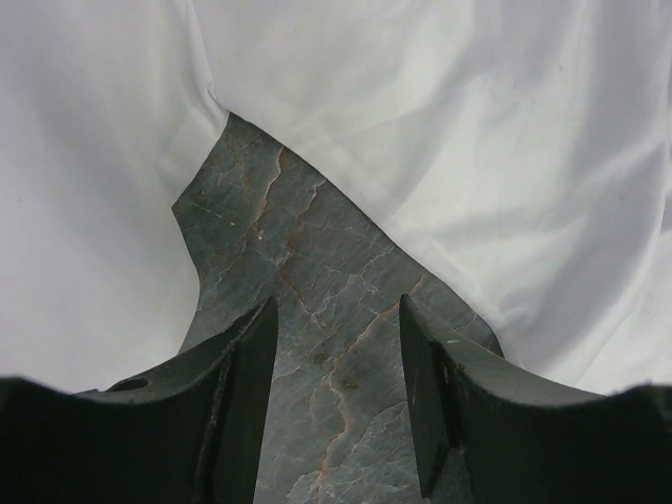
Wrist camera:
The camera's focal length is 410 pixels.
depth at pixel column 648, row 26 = 20.3 centimeters
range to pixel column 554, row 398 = 6.4 centimeters
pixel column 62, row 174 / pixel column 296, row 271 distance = 11.5 centimeters
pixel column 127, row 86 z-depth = 17.6 centimeters
